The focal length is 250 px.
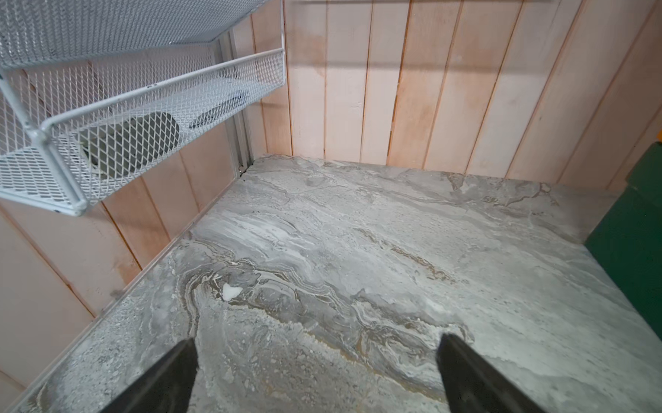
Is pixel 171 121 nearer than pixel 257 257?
Yes

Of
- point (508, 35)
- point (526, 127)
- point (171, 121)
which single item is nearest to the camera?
point (171, 121)

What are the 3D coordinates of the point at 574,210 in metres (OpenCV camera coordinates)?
(0.335, 0.005, 0.364)

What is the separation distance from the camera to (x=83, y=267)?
25.1cm

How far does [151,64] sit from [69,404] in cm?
31.4

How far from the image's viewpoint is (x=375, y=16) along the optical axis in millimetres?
368

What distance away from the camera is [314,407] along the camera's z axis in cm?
17.9

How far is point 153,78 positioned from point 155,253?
0.689 ft

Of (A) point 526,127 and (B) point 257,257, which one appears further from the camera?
(A) point 526,127

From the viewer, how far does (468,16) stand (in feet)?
1.144

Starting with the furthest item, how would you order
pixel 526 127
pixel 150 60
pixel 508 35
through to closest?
pixel 526 127
pixel 508 35
pixel 150 60

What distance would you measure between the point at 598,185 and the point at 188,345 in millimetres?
585

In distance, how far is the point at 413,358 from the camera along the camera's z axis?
0.207 meters

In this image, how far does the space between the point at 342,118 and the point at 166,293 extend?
1.185 feet

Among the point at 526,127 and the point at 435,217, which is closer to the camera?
the point at 435,217

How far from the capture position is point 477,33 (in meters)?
0.357

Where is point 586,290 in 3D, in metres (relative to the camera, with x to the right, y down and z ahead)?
(0.251, 0.078, 0.261)

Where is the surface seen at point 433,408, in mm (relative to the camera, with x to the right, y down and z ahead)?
(72, 134, 181)

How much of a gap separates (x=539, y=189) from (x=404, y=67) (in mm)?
273

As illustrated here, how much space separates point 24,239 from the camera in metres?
0.202

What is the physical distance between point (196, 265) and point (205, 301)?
0.051 meters

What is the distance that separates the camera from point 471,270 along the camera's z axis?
0.916 ft

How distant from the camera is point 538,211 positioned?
36.1cm
